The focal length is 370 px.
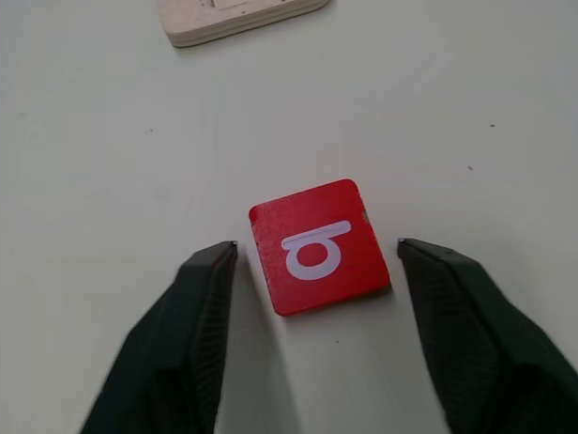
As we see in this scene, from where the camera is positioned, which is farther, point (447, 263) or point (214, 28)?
point (214, 28)

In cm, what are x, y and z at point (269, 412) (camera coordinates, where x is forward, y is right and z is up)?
(9.3, -0.5, -5.0)

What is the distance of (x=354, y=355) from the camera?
0.096m

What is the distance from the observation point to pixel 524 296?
0.099 m

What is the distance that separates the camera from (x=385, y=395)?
92mm

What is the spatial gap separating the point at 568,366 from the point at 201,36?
0.141 meters

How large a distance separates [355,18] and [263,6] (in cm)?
3.4

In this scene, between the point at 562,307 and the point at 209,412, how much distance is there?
0.093 metres

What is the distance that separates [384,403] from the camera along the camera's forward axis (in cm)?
9.1

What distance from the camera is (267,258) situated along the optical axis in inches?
3.82

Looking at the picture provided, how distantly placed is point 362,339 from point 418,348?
1.4 centimetres

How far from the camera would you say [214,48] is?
136mm

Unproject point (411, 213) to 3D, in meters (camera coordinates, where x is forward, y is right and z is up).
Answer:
(0.108, 0.036, 0.001)

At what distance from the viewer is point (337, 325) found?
0.099 metres

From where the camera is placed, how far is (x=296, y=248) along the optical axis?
0.320 ft

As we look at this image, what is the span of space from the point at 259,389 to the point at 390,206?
2.46 inches

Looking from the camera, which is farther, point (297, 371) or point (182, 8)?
point (182, 8)

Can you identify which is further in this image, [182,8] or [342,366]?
[182,8]

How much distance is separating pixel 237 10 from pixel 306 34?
2.6 cm

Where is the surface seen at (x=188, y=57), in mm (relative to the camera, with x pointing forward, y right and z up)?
(135, -37, 59)

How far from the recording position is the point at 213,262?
8.0 cm
